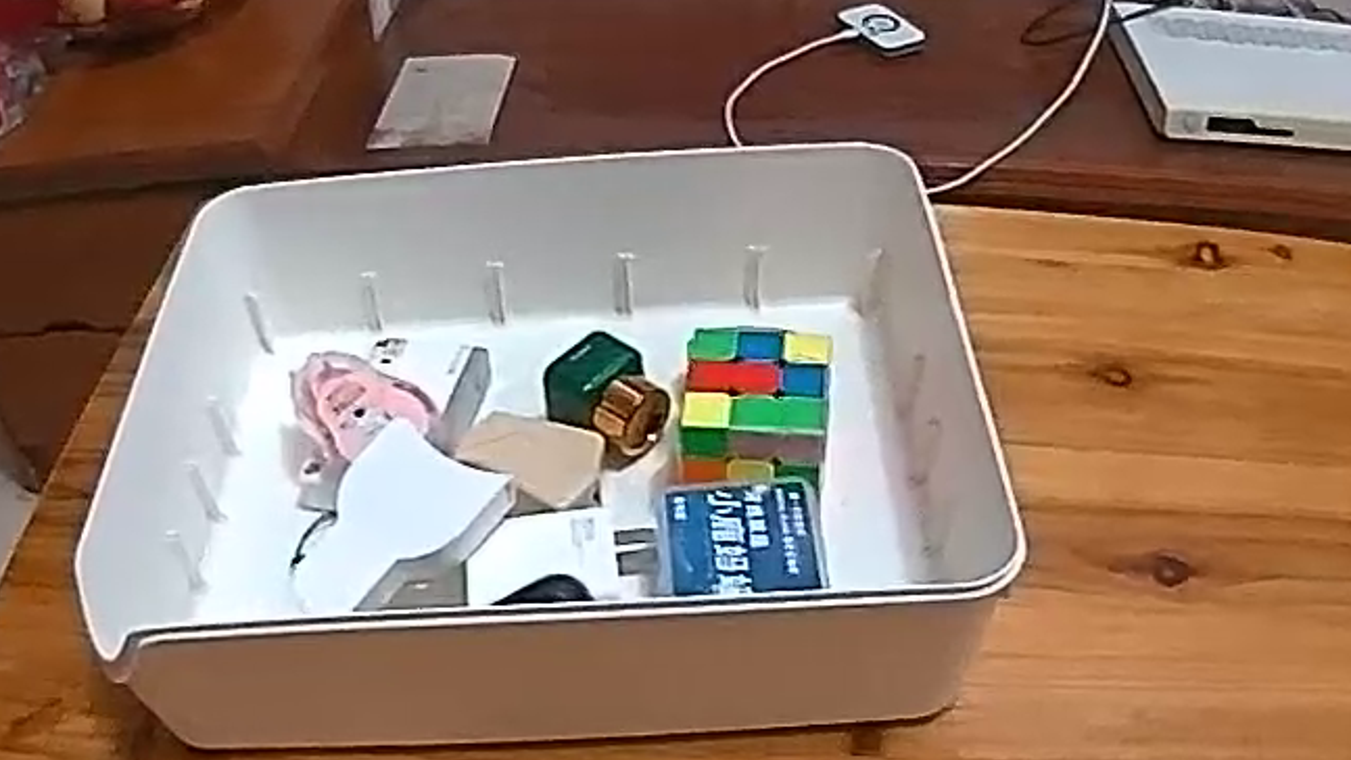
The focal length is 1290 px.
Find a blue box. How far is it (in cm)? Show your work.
Position in the image: (746, 543)
Edges: (658, 542), (819, 536)
Size in pixels = sqrt((819 - 658)^2 + (542 - 536)^2) = 161 px
True size ≈ 5.7 cm
Depth = focal length * true size / size in pixels = 1290 * 5.7 / 161 = 45.7 cm
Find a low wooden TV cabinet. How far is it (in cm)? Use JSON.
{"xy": [1322, 195], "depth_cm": 114.1}
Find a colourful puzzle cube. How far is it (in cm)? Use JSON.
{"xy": [756, 401], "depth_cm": 47.6}
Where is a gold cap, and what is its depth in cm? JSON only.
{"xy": [633, 420], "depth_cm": 51.5}
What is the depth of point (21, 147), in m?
1.075
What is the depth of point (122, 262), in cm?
114.7
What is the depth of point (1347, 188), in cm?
114.3
